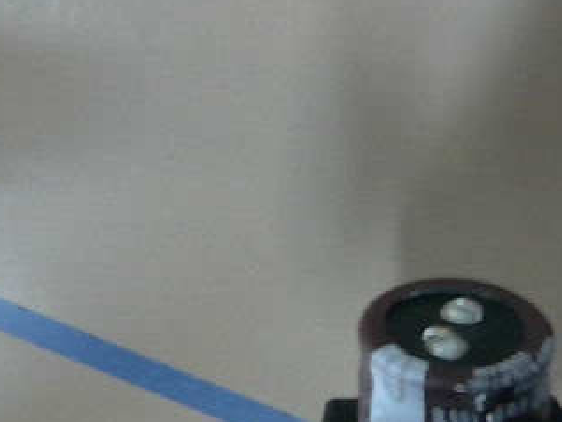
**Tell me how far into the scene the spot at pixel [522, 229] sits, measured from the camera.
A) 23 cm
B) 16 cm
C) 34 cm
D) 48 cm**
B)

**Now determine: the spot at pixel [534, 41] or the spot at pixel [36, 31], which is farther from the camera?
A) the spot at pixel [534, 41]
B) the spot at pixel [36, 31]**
B)

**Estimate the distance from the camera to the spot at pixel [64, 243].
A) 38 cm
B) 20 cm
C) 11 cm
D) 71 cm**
B)

